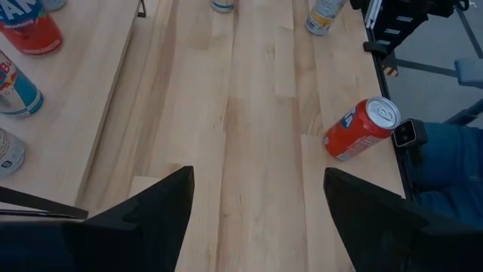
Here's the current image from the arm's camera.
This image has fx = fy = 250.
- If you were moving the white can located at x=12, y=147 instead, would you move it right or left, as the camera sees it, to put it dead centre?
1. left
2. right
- 2
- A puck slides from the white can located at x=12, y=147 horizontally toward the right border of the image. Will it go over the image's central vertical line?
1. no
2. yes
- 2
